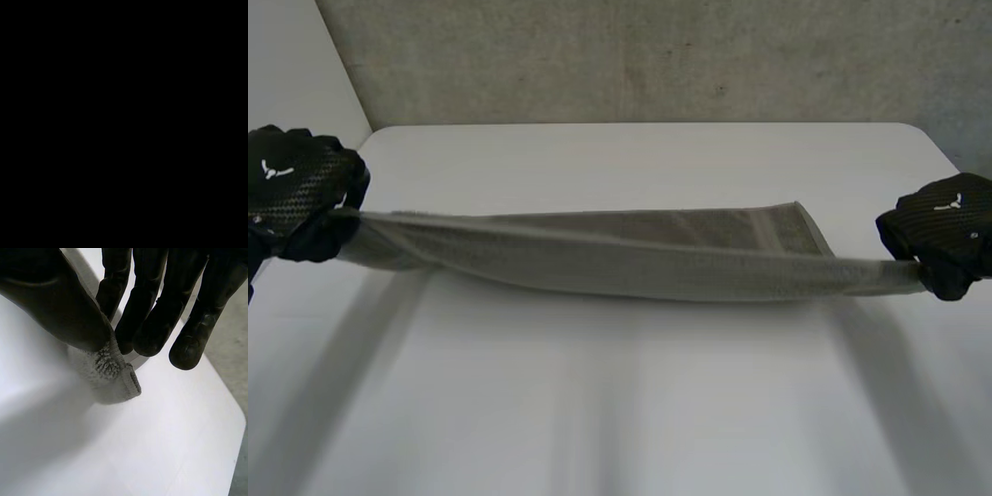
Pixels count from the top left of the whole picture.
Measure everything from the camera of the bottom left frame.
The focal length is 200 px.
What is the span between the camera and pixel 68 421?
272 mm

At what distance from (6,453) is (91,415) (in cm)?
11.7

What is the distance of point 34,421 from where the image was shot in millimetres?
243

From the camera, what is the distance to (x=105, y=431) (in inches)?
11.92

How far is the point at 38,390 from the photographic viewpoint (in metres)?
0.262

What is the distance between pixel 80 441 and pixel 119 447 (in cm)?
6.6

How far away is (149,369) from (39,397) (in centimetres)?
25.2

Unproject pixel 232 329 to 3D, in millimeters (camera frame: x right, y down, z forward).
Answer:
(334, -132, 629)

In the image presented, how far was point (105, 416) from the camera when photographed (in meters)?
0.315

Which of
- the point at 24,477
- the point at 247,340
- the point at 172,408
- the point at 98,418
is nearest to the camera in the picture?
the point at 24,477

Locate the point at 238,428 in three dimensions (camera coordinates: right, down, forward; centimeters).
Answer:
(33.8, 16.8, 60.5)

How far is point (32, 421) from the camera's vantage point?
0.242m

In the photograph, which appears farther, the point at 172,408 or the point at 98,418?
the point at 172,408

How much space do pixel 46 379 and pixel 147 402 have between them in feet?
0.654

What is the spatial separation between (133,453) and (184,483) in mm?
129

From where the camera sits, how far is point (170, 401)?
445mm

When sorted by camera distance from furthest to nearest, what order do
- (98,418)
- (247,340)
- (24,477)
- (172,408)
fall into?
(247,340)
(172,408)
(98,418)
(24,477)

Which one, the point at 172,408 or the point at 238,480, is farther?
the point at 238,480

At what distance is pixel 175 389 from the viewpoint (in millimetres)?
484

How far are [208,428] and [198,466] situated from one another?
0.112m

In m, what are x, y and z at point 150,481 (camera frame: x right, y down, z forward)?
(0.042, 0.172, 0.319)

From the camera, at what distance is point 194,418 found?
477 mm
